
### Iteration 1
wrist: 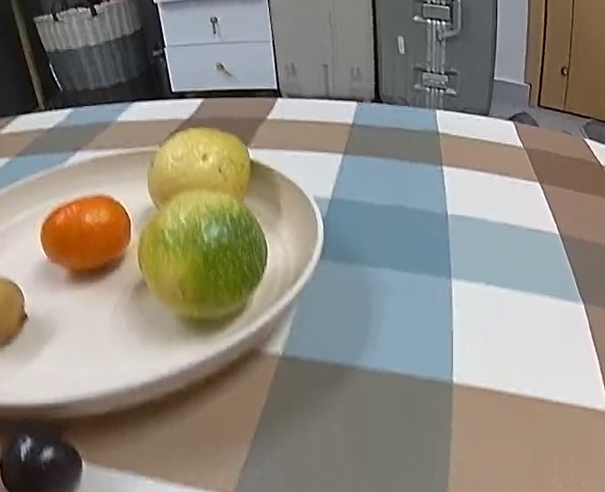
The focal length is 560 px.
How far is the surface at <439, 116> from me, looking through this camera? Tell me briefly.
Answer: Around 46.6 centimetres.
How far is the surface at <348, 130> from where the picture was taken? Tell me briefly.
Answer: Around 42.8 centimetres.
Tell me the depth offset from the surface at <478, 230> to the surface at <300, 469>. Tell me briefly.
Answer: About -13.2 centimetres.
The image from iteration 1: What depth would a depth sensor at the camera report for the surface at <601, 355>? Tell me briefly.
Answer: About 21.9 centimetres.

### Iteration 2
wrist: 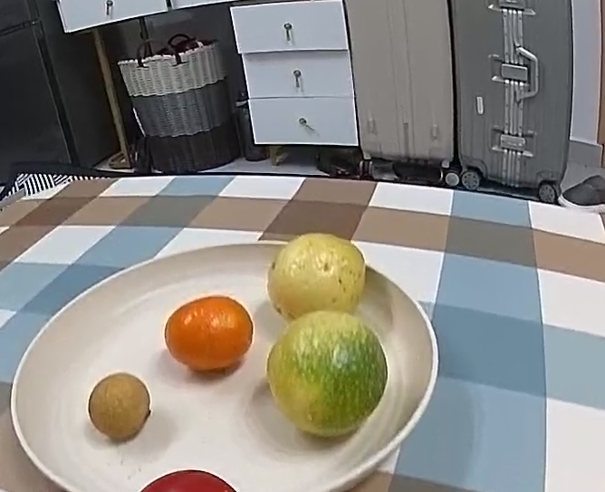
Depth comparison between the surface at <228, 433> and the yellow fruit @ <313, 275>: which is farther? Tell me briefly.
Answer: Looks like the yellow fruit @ <313, 275>.
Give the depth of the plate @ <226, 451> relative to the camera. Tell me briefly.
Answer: 23.0 centimetres from the camera.
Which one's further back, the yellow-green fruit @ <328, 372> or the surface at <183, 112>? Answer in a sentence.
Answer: I think the surface at <183, 112>.

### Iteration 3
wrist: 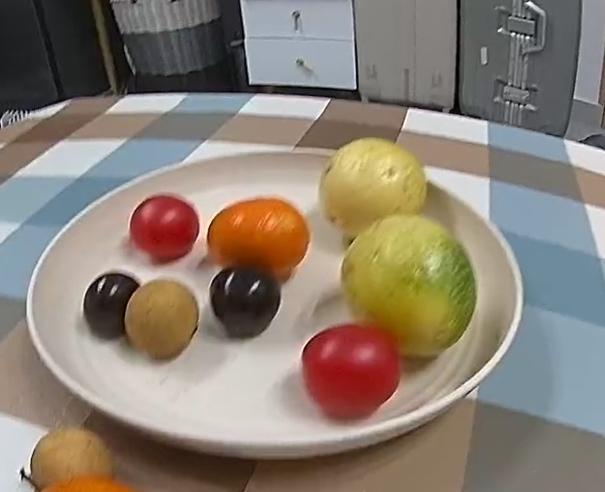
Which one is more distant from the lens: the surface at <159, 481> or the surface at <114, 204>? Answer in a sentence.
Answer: The surface at <114, 204> is further.
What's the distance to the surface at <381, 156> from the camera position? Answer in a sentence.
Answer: It's roughly 25.9 centimetres from the lens.
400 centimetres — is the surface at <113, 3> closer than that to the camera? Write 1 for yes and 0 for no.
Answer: 1
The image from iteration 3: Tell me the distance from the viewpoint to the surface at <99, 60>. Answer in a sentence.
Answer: The depth is 207.9 centimetres.

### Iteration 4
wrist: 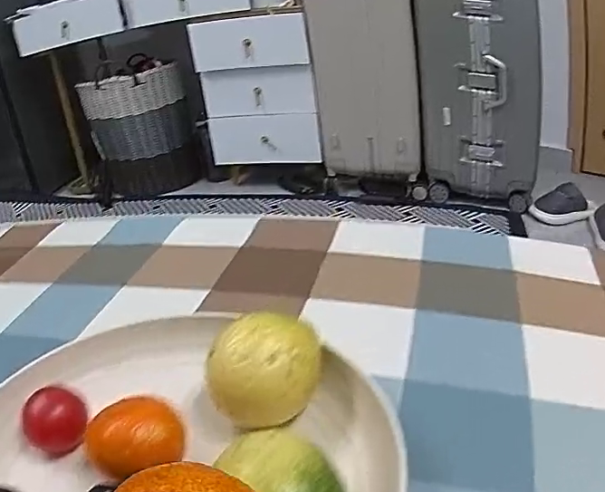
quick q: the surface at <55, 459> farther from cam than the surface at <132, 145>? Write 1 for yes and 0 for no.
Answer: 0
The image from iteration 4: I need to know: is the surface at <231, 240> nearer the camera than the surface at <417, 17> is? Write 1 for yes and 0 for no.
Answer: 1
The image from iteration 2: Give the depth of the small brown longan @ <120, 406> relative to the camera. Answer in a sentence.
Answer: The small brown longan @ <120, 406> sits about 22.7 centimetres away.
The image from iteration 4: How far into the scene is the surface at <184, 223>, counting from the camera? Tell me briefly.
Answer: Looks like 48.7 centimetres.
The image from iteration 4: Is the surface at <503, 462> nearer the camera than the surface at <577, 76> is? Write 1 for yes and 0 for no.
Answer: 1
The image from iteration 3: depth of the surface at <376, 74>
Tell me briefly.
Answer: Estimated at 174.5 centimetres.
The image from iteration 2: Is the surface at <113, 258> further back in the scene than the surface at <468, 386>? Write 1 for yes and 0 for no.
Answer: 1
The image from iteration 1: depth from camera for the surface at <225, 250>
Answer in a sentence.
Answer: The depth is 20.4 centimetres.
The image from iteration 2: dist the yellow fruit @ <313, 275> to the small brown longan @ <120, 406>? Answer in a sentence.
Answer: That's roughly 11.5 centimetres.
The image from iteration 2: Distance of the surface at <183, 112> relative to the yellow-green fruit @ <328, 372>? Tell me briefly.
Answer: Best guess: 186.2 centimetres.
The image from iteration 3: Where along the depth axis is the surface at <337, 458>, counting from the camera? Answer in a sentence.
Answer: The depth is 17.6 centimetres.
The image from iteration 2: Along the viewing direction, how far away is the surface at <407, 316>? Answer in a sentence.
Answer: The camera is 28.2 centimetres from the surface at <407, 316>.
